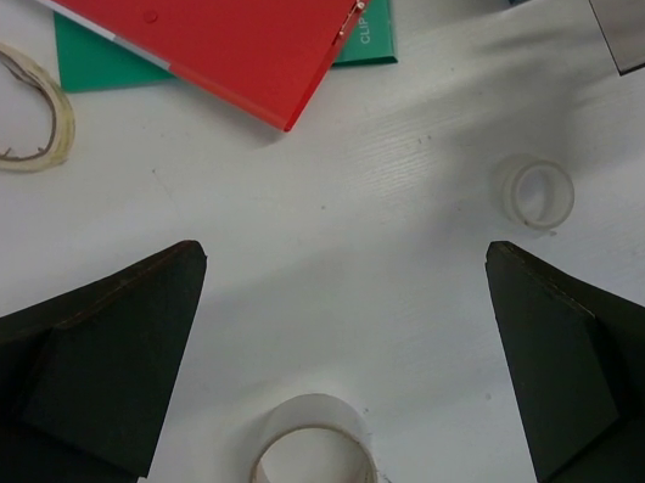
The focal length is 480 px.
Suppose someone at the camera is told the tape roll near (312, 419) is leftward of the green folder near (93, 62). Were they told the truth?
no

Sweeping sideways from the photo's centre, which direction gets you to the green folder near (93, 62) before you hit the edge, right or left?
left

